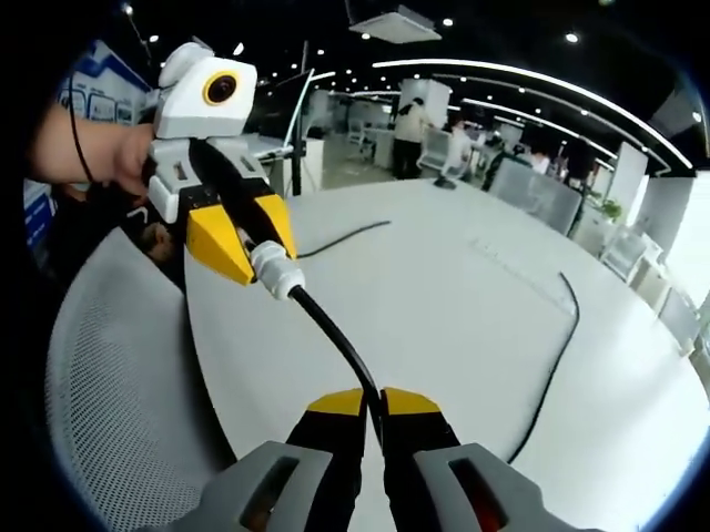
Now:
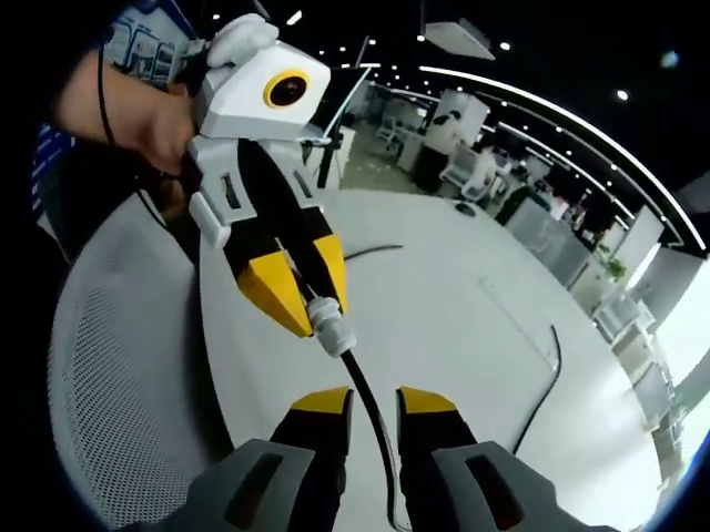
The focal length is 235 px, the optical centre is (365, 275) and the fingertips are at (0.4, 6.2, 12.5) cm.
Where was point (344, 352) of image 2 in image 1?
[292, 288]
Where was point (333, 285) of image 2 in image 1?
[278, 235]
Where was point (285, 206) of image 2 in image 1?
[229, 178]
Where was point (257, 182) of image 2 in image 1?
[205, 165]
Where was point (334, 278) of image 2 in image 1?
[278, 229]
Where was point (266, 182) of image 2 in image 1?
[213, 164]
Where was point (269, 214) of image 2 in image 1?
[214, 185]
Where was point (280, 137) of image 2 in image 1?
[224, 134]
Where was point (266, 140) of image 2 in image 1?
[213, 137]
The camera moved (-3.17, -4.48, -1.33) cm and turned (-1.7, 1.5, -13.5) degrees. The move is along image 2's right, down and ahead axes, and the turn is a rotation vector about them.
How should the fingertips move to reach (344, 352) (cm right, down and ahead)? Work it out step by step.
Match in image 1: (292, 288)
Lens distortion: small
With the camera's turn undone = (292, 288) rotated by (1.7, -1.5, 13.5) degrees = (285, 263)
Shift in y = 263 - 352 = -89 px
Pixels from centre = 263 - 275 = -12 px
Depth = (focal length * move down - pixels from centre * move ahead) / shift = (235 * (-4.48) - (-12) * (-1.33)) / (-89) = (-1052.8 - 15.96) / (-89) = -1068.76 / (-89) = 12.0 cm
Right of the camera ≈ -1.1 cm
Down from the camera ≈ 4.1 cm
Offset = (right, down, depth) - fingertips = (-1.1, 4.1, 12.0) - (0.4, 6.2, 12.5) = (-1.5, -2.1, -0.5) cm
Between the fingers? no
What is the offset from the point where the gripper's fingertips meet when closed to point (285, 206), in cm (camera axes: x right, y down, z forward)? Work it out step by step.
Match in image 1: (229, 178)
Lens distortion: too large to triangulate
Estimated depth ≈ 13.8 cm
Right of the camera ≈ -5.1 cm
Down from the camera ≈ -4.3 cm
Offset = (right, down, depth) - fingertips = (-5.1, -4.3, 13.8) - (0.4, 6.2, 12.5) = (-5.5, -10.5, 1.3) cm
Between the fingers? no
